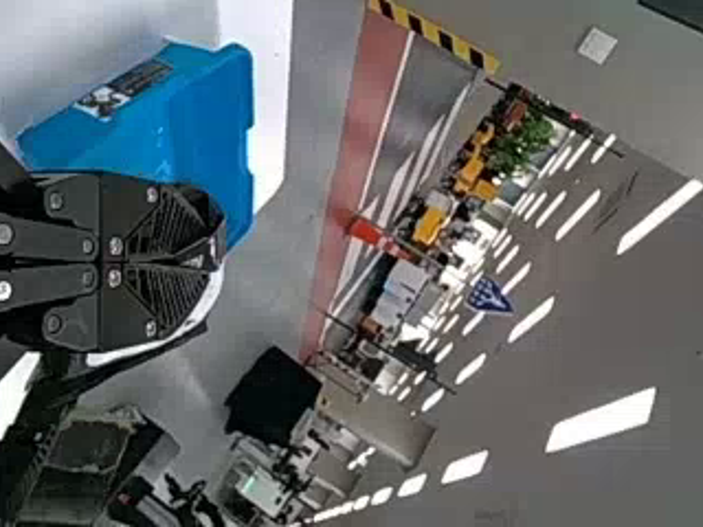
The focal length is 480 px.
> In this image, which is closer: pixel <578, 301> or pixel <229, 471>?
Pixel <578, 301>.
> Distance to pixel <548, 444> exceeds distance to pixel <23, 124> by how much?
3.39 m.
> Looking at this photo, what's the depth of pixel <543, 27>?
2.14 m.
> If I'm looking through this camera, how far away is pixel <266, 490>?
6.38 m.
> How far does pixel <697, 301> lie from the point of view of this shot?
3.10 m.
> How far apart are pixel <543, 27> and pixel <266, 490> in real space, point to point?
6.26 m.
